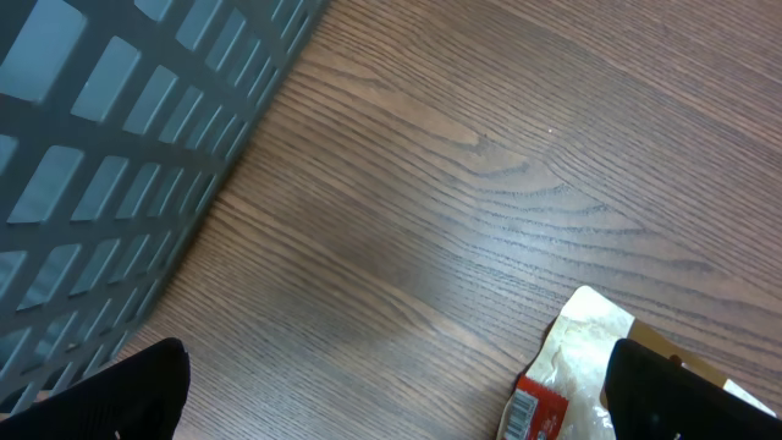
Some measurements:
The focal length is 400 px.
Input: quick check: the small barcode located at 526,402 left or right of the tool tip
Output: Right for the small barcode located at 526,402.
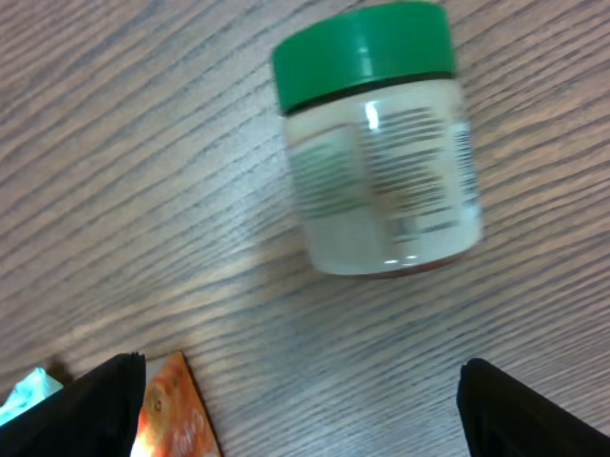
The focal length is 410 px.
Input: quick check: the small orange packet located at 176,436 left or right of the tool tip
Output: Left for the small orange packet located at 176,436.
